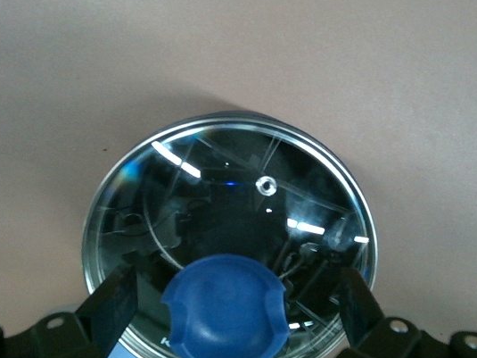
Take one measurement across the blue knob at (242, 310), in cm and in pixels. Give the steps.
Actual size ~ 5.3 cm
Endpoints: (168, 310), (284, 310)
Apparent size = 284 - 168 = 116 px
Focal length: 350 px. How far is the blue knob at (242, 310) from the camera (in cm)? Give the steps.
Distance = focal length * actual size / apparent size = 350 * 5.3 / 116 = 16.0 cm
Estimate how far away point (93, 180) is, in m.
0.27
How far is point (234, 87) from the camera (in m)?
0.26
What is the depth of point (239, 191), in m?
0.20
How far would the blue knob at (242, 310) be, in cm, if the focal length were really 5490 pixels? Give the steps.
Distance = focal length * actual size / apparent size = 5490 * 5.3 / 116 = 250.8 cm
